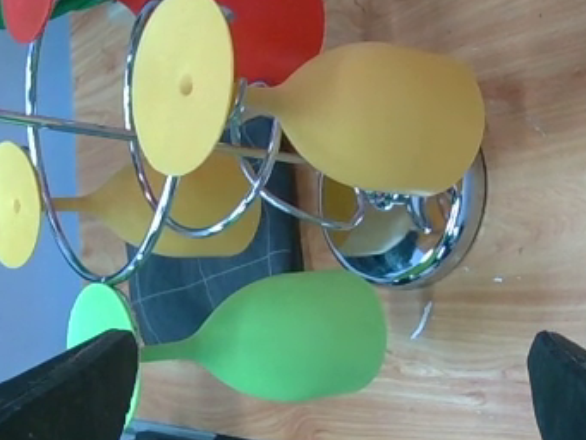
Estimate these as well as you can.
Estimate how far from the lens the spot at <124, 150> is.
0.82 m
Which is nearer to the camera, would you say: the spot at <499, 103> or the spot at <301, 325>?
the spot at <301, 325>
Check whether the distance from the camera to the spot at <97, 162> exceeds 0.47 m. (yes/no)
yes
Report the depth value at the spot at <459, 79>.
0.36 m
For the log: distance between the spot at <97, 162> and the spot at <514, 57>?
0.59 m
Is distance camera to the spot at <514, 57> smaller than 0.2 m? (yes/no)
no
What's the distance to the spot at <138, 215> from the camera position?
0.45 m
